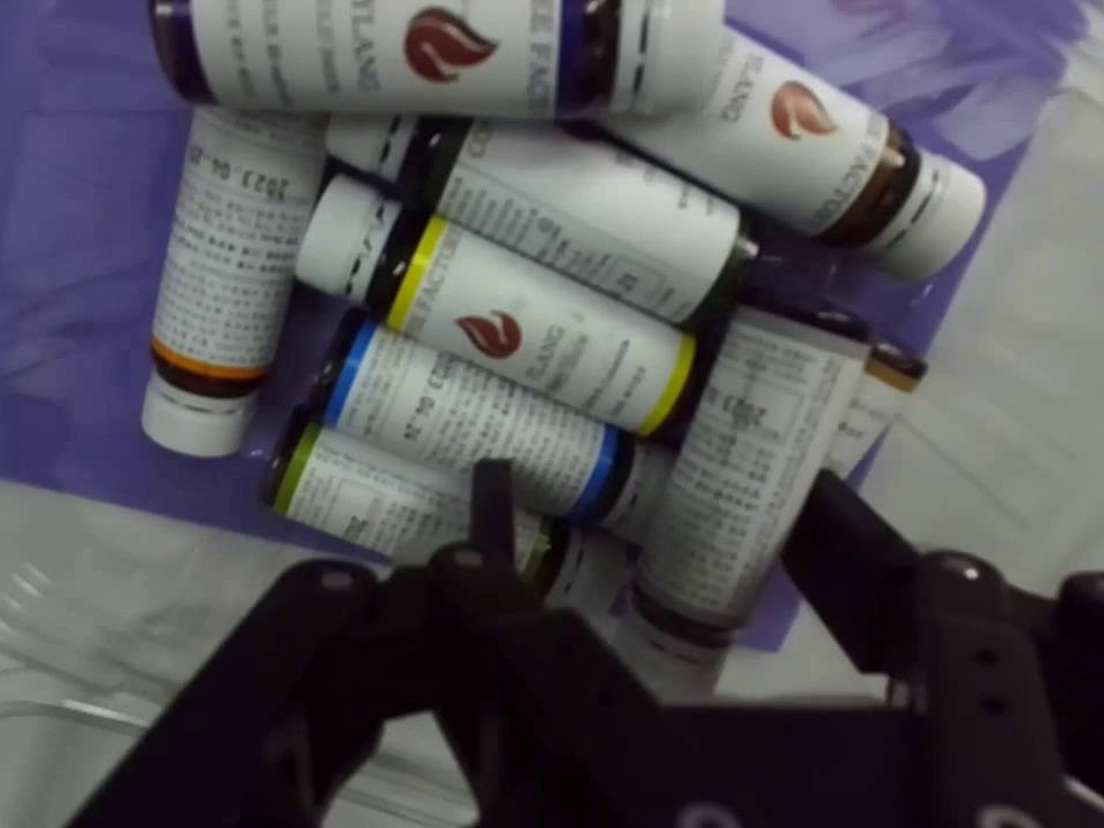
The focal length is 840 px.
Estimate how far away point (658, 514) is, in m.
0.16
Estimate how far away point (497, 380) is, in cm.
16.7
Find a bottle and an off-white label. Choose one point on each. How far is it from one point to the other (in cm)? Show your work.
Bottle: pixel (254, 153), depth ≈ 14.4 cm
Off-white label: pixel (787, 375), depth ≈ 14.2 cm
Gap in the image plane ≈ 9.8 cm
Depth gap = 14.4 - 14.2 = 0.2 cm
Total distance = √(gap in the image plane² + depth gap²) = √(9.8² + 0.2²) = 9.8 cm
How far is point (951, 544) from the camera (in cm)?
20.5
